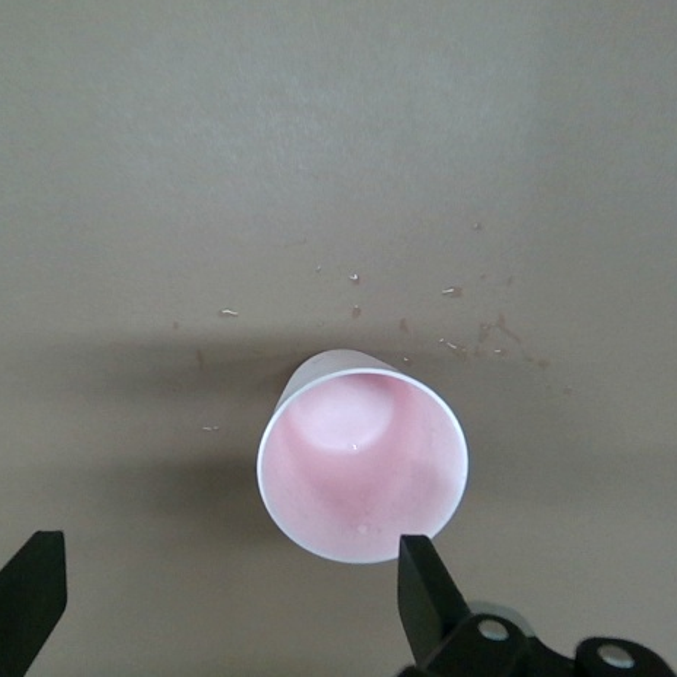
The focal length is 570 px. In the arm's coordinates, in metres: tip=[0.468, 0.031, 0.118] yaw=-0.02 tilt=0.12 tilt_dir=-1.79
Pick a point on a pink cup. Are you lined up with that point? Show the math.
Pink cup: at (361, 469)
Going straight down, the gripper lands at: (255, 405)
Error right in the image ≈ 0.052 m
Error up in the image ≈ -0.027 m
Image right, in the arm's axes = (cos(yaw), sin(yaw)) = (cos(-0.02), sin(-0.02)) = (1.000, -0.020)
Image up, in the arm's axes = (-sin(yaw), cos(yaw)) = (0.020, 1.000)
Move = error right × image right + error up × image up = 0.052 × (1.000, -0.020) + (-0.027) × (0.020, 1.000) = (0.051, -0.028) m
Goal = tip + move = (0.468, 0.031) + (0.051, -0.028) = (0.519, 0.003) m
Length of the move = √(0.051² + (-0.028)²) = 0.058 m
Lined up (within 0.02 m)? 0.058 ≥ 0.02, so no
